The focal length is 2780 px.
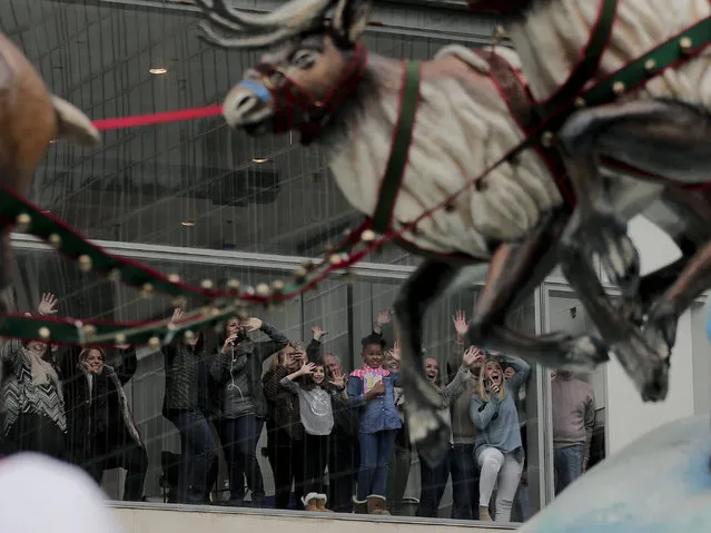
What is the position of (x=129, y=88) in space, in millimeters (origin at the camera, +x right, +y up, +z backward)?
(-1841, 1451, -22682)

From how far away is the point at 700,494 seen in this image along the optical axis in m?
9.96

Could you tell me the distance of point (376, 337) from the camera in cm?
2213

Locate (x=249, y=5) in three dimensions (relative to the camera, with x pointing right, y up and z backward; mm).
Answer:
(-853, 2111, -22462)

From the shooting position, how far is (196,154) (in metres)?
22.9

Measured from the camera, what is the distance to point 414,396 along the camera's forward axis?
1138cm

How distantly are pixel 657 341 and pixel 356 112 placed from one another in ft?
4.93

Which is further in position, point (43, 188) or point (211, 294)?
point (43, 188)

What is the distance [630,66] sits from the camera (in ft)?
34.5

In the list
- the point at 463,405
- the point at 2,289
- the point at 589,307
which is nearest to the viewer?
the point at 2,289

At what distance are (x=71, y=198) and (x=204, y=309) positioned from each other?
40.4 ft

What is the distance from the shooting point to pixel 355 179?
11121 mm

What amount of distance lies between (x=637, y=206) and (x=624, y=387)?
12.9 meters

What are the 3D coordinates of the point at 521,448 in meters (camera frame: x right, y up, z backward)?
(1.34, -1.47, -22.46)

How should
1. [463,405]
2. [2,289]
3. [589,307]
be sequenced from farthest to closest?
1. [463,405]
2. [589,307]
3. [2,289]

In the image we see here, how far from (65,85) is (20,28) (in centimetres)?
58

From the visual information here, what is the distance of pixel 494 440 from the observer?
22.2 meters

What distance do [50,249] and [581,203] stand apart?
11.7 m

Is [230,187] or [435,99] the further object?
[230,187]

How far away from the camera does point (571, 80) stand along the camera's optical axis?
10.6 m

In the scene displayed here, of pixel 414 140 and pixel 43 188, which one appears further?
pixel 43 188

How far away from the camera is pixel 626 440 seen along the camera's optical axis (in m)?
23.9

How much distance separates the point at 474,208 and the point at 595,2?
0.98 meters
